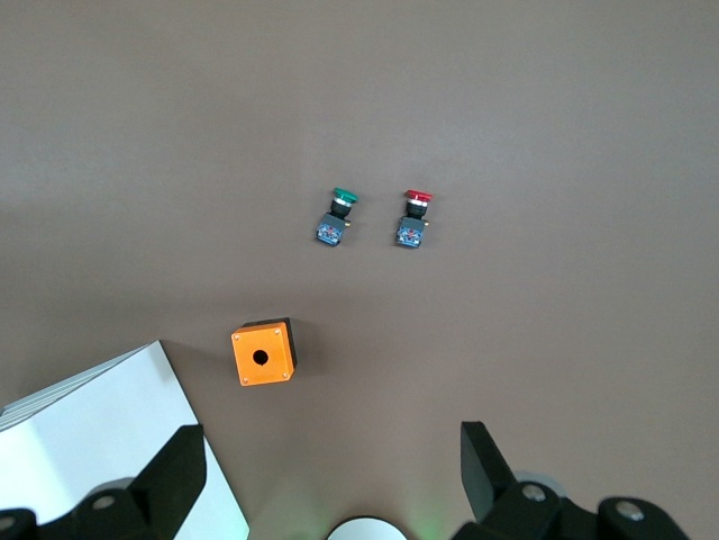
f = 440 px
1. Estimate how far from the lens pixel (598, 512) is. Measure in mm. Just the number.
102
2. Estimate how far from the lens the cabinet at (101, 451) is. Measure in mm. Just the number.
477
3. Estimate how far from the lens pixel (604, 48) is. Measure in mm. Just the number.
596
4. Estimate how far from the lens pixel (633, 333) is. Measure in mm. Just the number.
652
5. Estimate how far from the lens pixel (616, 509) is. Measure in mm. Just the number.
97
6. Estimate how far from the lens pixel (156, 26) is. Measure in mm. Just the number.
616
